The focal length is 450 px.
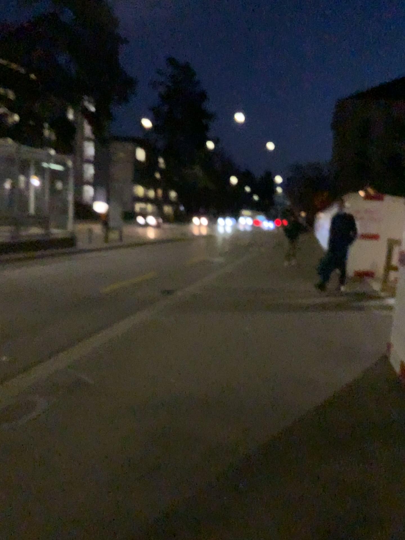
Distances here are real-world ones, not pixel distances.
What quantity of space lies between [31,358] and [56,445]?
1.78 metres

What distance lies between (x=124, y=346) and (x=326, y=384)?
6.67 feet

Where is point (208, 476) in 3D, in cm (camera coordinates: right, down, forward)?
(4, 109, 233)

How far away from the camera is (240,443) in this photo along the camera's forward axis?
2709 mm

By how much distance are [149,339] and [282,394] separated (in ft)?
6.07

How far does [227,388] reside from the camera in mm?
3607

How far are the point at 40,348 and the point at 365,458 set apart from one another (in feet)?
10.6

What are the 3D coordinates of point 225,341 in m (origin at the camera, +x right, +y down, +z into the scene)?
(0.26, 0.85, 4.98)

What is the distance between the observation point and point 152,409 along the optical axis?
123 inches

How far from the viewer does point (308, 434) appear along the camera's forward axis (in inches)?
113

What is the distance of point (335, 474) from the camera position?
2424mm

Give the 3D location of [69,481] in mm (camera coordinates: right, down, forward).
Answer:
(-654, 1075, 2248)

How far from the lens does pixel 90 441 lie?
8.69 ft

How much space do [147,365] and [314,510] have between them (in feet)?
7.26

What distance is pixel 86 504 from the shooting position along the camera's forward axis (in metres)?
2.08

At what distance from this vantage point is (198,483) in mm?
2277

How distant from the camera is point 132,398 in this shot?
330 centimetres
